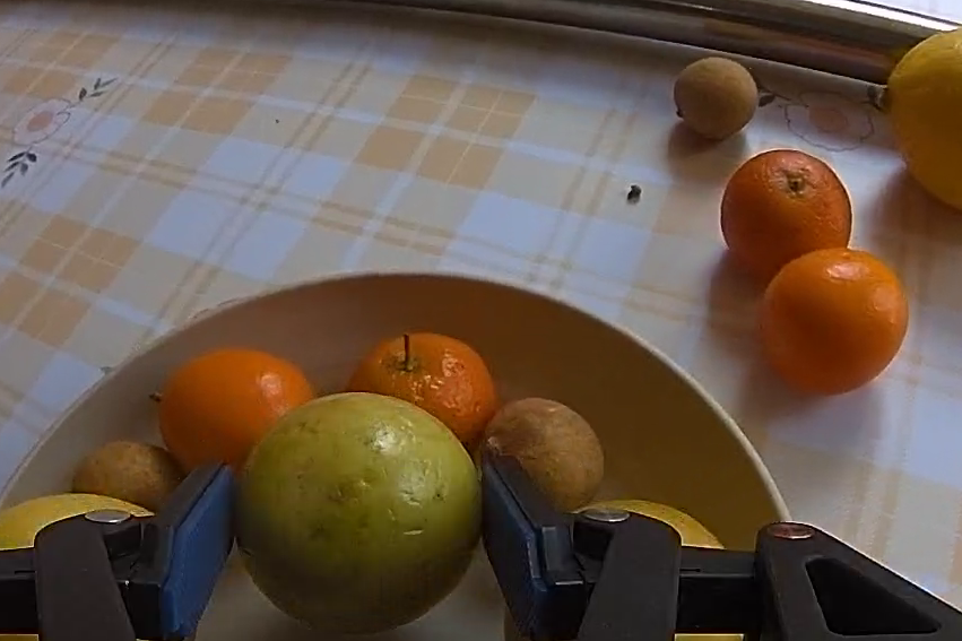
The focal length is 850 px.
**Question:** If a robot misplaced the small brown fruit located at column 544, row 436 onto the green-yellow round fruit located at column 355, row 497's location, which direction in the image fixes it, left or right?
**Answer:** Right

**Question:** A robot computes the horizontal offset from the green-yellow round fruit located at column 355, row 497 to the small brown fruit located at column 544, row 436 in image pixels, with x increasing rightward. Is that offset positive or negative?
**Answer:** Positive

